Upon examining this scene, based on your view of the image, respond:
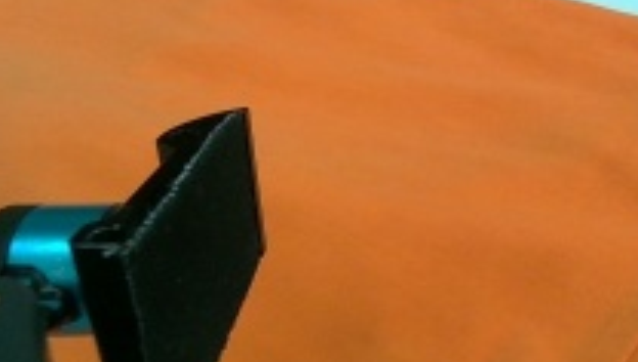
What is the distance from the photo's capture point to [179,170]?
94mm

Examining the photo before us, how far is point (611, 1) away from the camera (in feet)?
0.89

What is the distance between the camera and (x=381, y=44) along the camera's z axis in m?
0.25

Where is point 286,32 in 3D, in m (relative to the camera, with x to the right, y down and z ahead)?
(-0.011, -0.059, 0.270)

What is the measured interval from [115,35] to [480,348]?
0.644 ft

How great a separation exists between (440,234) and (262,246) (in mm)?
71

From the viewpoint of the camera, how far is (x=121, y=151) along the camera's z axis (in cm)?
23.1

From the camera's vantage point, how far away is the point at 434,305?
0.17 m

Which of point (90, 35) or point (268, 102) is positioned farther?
point (90, 35)

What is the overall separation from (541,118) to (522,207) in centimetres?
3.8

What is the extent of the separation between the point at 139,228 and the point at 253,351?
0.322ft

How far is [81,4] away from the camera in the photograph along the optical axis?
297mm

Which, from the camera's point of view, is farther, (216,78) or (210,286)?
(216,78)

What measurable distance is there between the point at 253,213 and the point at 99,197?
0.11m

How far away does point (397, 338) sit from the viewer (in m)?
0.17

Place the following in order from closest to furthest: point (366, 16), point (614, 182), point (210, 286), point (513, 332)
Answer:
point (210, 286), point (513, 332), point (614, 182), point (366, 16)

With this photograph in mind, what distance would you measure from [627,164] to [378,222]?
76 mm

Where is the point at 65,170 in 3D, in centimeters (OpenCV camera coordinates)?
(-7.8, -0.3, 22.8)

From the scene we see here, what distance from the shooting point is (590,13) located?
245mm

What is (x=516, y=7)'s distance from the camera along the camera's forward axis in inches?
10.00

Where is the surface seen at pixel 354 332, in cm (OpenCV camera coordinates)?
(0.9, 3.8, 16.9)

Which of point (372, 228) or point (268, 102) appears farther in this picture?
point (268, 102)

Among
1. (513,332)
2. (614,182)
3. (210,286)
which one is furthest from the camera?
(614,182)
